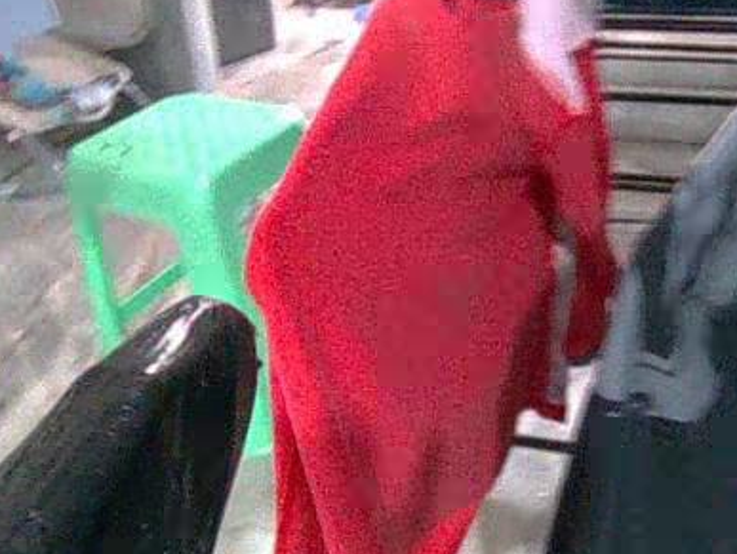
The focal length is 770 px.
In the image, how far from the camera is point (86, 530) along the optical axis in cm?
6.3

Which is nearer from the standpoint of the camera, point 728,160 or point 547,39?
point 728,160

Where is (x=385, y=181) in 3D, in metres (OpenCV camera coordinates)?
(0.009, -0.046, 0.375)

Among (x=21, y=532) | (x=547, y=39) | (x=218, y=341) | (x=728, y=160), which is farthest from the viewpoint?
(x=547, y=39)

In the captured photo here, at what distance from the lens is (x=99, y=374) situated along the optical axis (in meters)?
0.078

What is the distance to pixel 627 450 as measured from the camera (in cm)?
34.6

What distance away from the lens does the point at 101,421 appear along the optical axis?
2.76 inches

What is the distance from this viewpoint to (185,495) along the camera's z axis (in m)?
0.080

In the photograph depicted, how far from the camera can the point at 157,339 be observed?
8.5 centimetres

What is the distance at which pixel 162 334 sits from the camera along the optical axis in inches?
3.38

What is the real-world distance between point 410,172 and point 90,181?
0.755 m

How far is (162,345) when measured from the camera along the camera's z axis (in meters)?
0.083

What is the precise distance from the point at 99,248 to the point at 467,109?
33.26 inches

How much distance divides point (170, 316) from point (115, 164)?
38.58 inches

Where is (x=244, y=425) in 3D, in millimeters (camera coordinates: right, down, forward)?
(-16, 19, 99)

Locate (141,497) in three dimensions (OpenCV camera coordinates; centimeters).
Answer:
(-2.0, 2.0, 7.1)

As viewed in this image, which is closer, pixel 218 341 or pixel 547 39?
pixel 218 341

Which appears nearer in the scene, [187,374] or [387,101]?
[187,374]

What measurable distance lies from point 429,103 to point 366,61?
41 millimetres

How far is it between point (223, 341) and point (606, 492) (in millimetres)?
312

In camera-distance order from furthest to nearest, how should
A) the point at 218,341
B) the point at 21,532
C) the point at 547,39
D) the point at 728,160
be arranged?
the point at 547,39
the point at 728,160
the point at 218,341
the point at 21,532

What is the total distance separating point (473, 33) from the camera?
38.4cm

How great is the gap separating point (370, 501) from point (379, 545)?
2.3 centimetres
